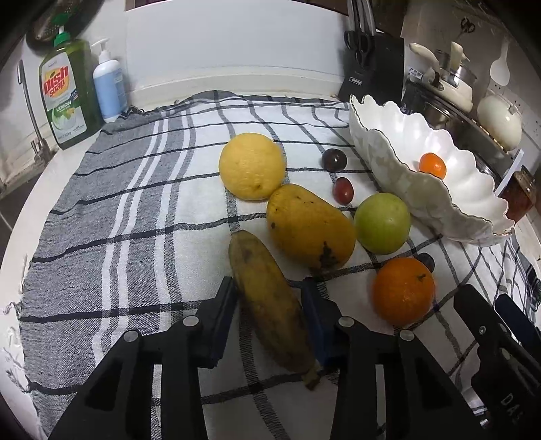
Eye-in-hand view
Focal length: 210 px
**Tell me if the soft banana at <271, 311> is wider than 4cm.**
no

